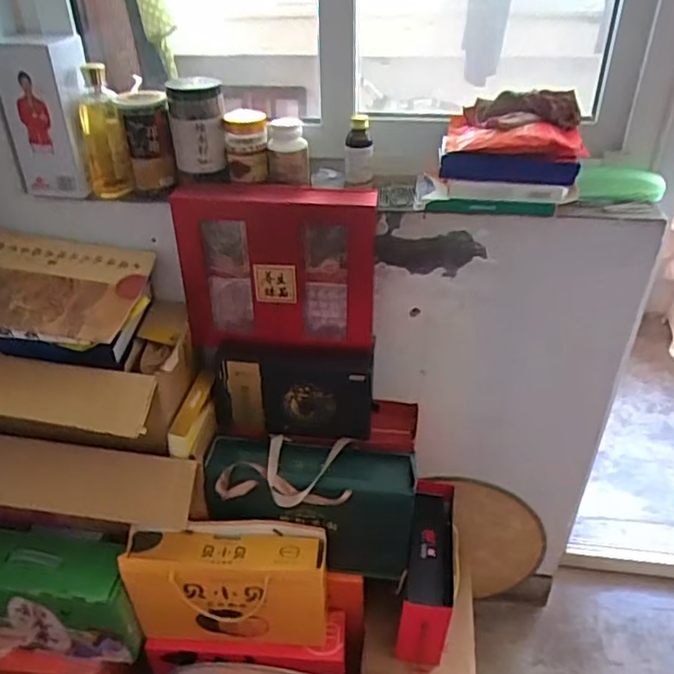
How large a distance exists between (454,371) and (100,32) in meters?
0.950

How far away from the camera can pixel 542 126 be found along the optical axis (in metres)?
0.918

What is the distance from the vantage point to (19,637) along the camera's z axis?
1177 mm

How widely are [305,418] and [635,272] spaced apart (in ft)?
2.002

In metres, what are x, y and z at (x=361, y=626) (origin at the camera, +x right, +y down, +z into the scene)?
(0.050, 0.589, 1.249)

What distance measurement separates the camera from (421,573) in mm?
1197

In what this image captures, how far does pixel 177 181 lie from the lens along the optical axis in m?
1.046

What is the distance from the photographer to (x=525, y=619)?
1528mm

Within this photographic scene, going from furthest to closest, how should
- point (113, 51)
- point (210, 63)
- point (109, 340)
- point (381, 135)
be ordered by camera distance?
point (210, 63) > point (113, 51) > point (381, 135) > point (109, 340)

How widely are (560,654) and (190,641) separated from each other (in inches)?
34.08

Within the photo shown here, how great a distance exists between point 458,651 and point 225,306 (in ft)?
2.650

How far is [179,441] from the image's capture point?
101.1 cm

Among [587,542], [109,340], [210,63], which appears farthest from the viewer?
[210,63]

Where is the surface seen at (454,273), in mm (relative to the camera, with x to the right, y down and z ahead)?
(199, -107, 1038)

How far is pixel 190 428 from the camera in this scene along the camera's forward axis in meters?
1.034

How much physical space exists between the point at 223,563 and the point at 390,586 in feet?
1.222

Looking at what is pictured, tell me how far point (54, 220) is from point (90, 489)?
0.478 m

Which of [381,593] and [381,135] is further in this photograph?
[381,593]

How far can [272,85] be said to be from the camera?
2490 millimetres

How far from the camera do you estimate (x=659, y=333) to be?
100.04 inches

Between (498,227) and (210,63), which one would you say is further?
(210,63)

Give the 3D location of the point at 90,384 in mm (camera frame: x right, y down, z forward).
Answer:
(-382, 74, 951)

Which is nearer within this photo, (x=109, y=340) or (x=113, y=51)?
(x=109, y=340)
